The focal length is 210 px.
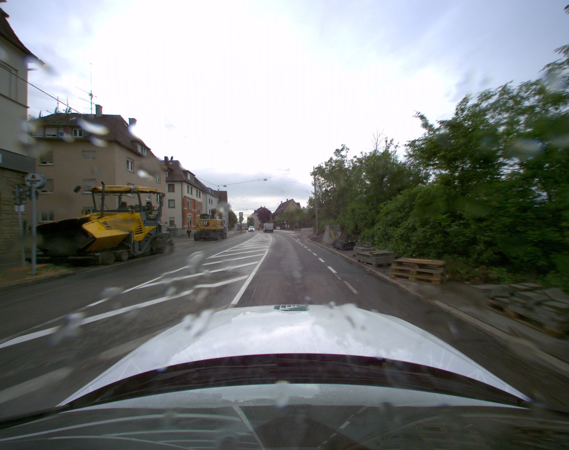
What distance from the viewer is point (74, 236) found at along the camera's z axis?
9.97m

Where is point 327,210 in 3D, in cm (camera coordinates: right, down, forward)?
(535, -176, 2950)

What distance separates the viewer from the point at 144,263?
9150 millimetres

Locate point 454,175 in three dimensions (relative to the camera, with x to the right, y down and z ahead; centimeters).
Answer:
(493, -142, 633)

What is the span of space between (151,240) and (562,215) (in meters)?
15.0

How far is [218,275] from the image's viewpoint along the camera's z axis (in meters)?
6.58

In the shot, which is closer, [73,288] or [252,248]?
[73,288]

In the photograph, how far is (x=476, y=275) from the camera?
16.7ft

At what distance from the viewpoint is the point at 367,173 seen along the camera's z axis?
14.0 m

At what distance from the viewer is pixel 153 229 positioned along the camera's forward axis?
12326mm

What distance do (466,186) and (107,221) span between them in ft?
45.3

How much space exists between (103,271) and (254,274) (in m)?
5.61

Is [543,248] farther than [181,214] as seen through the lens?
No

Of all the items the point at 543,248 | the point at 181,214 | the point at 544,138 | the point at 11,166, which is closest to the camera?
the point at 543,248

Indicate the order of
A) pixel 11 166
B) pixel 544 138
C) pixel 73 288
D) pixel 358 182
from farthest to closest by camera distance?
pixel 358 182 → pixel 11 166 → pixel 73 288 → pixel 544 138

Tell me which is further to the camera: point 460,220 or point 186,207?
point 186,207

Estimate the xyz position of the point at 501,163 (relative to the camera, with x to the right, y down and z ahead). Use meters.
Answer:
(5.91, -1.66, 5.91)

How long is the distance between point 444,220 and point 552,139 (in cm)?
254

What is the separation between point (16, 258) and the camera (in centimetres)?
1147

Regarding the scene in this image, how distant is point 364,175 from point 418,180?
12.8 ft

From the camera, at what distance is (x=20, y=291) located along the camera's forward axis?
5340mm

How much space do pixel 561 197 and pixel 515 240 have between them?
3.69 ft

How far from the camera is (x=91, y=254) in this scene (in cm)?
862
